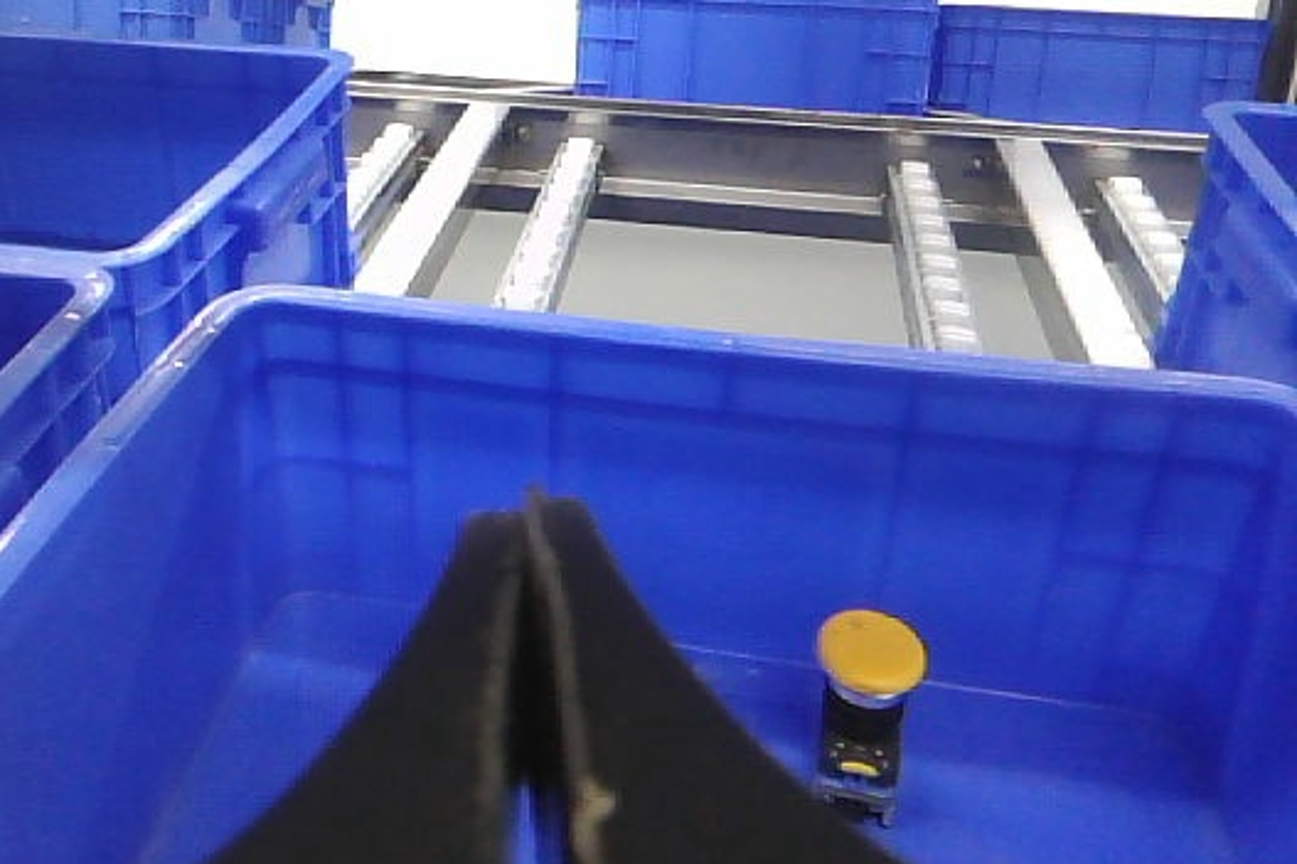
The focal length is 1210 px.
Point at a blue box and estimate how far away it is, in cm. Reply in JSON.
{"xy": [1010, 62], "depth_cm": 169.8}
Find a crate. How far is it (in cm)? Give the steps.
Location: (687, 38)
Endpoints: (579, 32), (930, 51)
Size in the image = √((930 - 579)² + (51 - 32)²) = 352 px
Actual size ≈ 41.3 cm
Depth = focal length · actual size / size in the image = 1210 · 41.3 / 352 = 142.0 cm
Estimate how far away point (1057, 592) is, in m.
0.493
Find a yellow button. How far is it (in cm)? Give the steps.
Location: (867, 651)
Endpoints: (818, 653), (924, 653)
Size in the image = 924 - 818 = 106 px
Actual size ≈ 3.8 cm
Depth = focal length · actual size / size in the image = 1210 · 3.8 / 106 = 43.4 cm
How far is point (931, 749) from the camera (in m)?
0.497
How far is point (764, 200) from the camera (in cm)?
113.1
